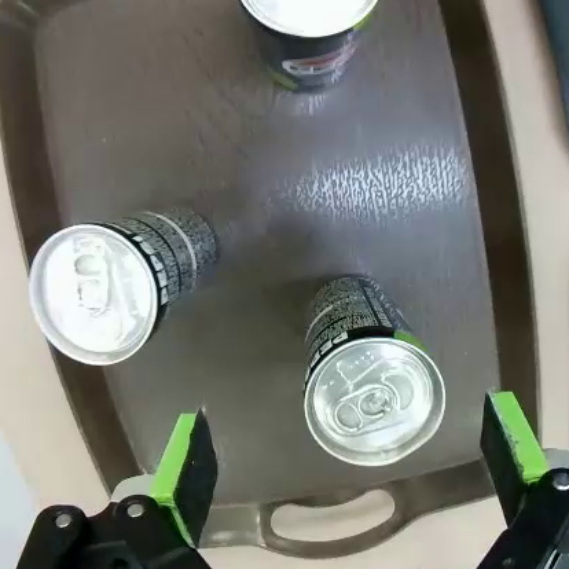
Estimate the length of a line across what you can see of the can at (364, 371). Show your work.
Real span: about 4.8 cm
Edges: (307, 371), (439, 371)
Span in the image = 439 - 307 = 132 px
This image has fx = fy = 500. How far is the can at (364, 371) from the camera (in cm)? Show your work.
Distance = focal length * real span / span in the image = 500 * 4.8 / 132 = 18.2 cm
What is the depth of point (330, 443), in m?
0.18
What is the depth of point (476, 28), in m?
0.26
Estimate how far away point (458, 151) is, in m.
0.28
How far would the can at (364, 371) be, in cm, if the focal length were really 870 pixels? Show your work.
Distance = focal length * real span / span in the image = 870 * 4.8 / 132 = 31.6 cm
